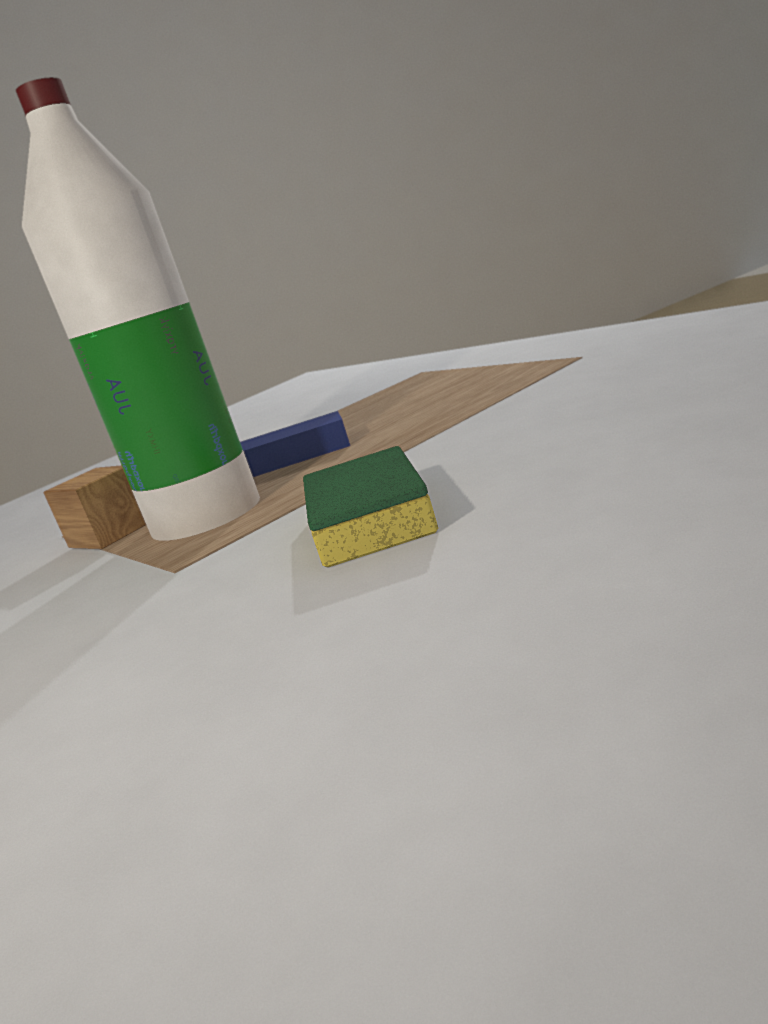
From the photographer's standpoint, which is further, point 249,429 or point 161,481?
point 249,429

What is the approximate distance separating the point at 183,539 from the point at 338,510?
0.182 meters

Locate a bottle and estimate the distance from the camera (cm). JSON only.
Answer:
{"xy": [130, 324], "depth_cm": 51.9}

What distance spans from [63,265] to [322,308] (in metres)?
3.071

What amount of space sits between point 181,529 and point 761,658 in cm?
41.5

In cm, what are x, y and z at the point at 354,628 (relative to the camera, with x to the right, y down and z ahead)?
(-1.4, 5.3, 35.7)

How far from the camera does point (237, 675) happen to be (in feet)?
1.139

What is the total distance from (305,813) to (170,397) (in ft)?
1.185

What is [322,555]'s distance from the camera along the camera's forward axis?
43.2 centimetres

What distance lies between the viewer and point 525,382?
72.0 centimetres

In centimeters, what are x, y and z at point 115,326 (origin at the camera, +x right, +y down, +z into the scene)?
(-17.9, -12.3, 51.8)

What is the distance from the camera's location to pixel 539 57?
380.8cm

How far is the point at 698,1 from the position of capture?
166.23 inches

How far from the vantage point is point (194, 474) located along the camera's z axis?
555 mm

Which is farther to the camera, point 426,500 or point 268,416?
point 268,416

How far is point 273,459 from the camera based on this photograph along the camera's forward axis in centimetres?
67.8

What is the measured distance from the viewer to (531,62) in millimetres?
3791

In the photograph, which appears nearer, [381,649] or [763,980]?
[763,980]
